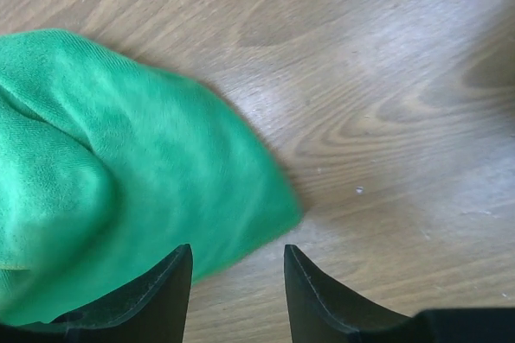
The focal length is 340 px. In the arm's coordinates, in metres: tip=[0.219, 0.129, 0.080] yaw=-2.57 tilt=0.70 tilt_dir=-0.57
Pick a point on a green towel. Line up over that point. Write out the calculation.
Green towel: at (111, 161)
Going straight down, the gripper lands at: (272, 219)
Gap right in the image ≈ -0.104 m
Gap up in the image ≈ 0.032 m
Image right, in the arm's axes = (cos(yaw), sin(yaw)) = (cos(-2.57), sin(-2.57)) = (-0.841, -0.541)
Image up, in the arm's axes = (-sin(yaw), cos(yaw)) = (0.541, -0.841)
Move = gap right × image right + gap up × image up = -0.104 × (-0.841, -0.541) + 0.032 × (0.541, -0.841) = (0.105, 0.029) m
Target = tip + move = (0.219, 0.129) + (0.105, 0.029) = (0.324, 0.158) m
Length of the move = √(0.105² + 0.029²) = 0.109 m
Lined up before moving (within 0.02 m)? 0.109 ≥ 0.02, so no
